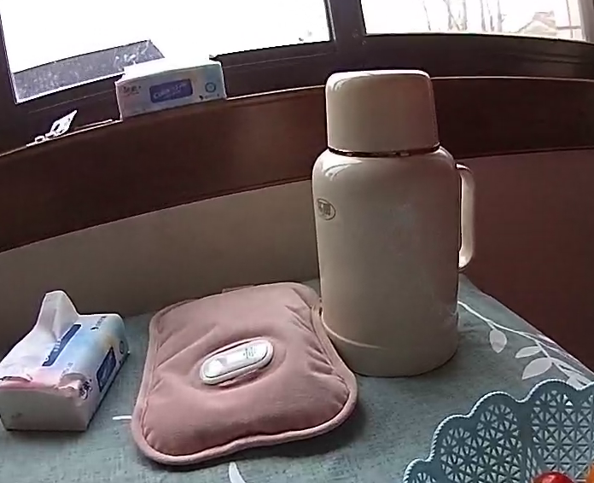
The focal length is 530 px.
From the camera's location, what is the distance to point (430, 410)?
0.370m

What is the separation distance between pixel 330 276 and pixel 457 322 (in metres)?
0.127

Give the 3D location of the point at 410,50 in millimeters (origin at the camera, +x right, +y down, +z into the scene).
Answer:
(173, -300, 764)

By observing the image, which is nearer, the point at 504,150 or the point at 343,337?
the point at 343,337

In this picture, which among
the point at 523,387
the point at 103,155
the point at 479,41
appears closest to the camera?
the point at 523,387

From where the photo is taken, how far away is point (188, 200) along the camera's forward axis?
2.042 ft

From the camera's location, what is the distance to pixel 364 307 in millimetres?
422

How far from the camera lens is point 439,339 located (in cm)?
43.3

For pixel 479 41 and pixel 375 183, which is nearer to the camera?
pixel 375 183

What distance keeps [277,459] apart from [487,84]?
0.589 m

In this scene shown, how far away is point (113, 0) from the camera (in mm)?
680

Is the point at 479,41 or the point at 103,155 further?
the point at 479,41

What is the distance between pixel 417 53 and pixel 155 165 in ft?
1.437

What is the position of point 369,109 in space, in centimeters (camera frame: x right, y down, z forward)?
(5.4, -10.1, 38.7)

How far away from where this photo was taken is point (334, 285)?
1.433 ft

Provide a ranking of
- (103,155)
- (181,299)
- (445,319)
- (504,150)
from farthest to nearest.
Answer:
1. (504,150)
2. (181,299)
3. (103,155)
4. (445,319)

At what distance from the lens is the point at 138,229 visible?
61.4 cm

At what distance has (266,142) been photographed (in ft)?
2.068

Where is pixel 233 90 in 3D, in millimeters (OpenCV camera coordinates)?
(-87, -216, 722)

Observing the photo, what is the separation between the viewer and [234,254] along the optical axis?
65.2 centimetres

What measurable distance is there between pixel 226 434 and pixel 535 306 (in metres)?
0.651

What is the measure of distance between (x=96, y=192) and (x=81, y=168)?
0.034 meters

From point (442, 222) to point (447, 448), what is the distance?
0.624ft
